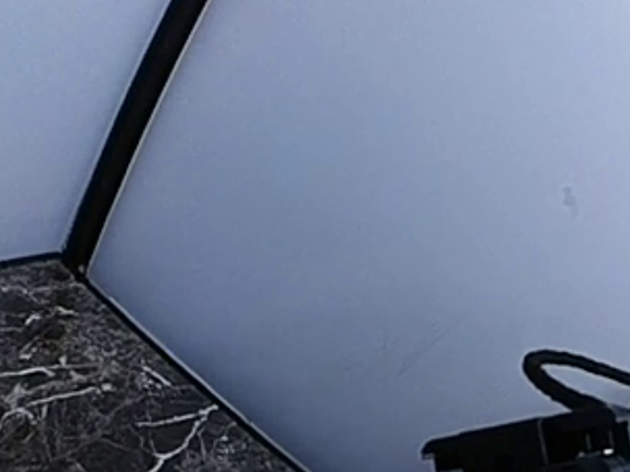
<question>Which object has the greater depth, the point at column 305, row 470 or the point at column 589, row 295?</question>
<answer>The point at column 305, row 470</answer>
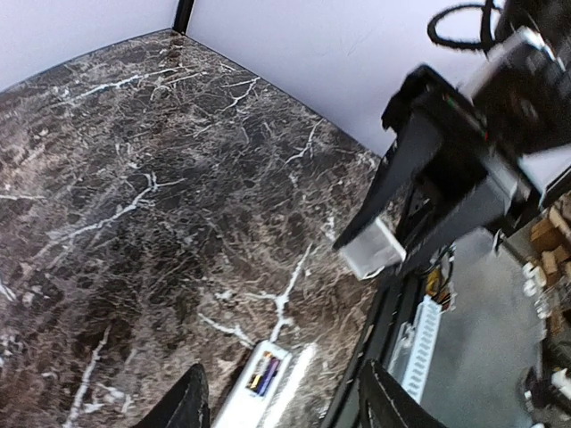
<question>Which object has the greater depth, the point at column 328, row 58 or the point at column 87, row 278?</question>
<answer>The point at column 328, row 58</answer>
